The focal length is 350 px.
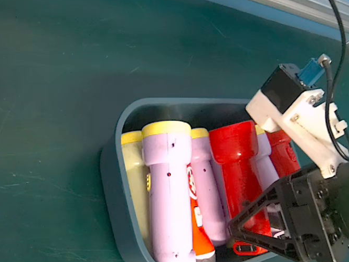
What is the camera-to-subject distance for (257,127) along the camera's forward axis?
0.379m

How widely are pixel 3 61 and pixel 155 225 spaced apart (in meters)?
0.204

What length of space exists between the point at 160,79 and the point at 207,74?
0.267 ft

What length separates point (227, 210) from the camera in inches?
14.49

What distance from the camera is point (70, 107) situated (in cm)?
35.5

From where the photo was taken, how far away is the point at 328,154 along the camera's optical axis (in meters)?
0.285

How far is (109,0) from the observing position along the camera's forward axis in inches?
17.10

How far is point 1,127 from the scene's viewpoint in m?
0.307

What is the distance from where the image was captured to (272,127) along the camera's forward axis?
1.010 feet

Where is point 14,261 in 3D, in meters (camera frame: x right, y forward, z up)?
(-0.134, 0.275, -0.103)

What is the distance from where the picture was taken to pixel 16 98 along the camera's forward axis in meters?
0.325

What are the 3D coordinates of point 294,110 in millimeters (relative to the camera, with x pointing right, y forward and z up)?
(93, 290, 13)

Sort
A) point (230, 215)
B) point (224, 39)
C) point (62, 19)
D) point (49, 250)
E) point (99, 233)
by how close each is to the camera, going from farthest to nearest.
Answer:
point (224, 39) > point (62, 19) > point (230, 215) > point (99, 233) > point (49, 250)

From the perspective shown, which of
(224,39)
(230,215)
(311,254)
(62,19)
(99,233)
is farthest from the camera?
(224,39)

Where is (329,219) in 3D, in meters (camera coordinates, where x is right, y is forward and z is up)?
(0.113, 0.265, -0.063)

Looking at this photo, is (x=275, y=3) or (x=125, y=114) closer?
(x=125, y=114)

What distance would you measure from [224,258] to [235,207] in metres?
0.048

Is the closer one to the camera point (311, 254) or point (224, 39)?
point (311, 254)

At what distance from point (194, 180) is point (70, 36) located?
198 mm

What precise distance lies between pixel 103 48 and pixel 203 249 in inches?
9.22

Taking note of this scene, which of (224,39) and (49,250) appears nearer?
(49,250)

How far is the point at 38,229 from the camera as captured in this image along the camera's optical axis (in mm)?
295

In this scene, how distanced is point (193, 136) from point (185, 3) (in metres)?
0.217
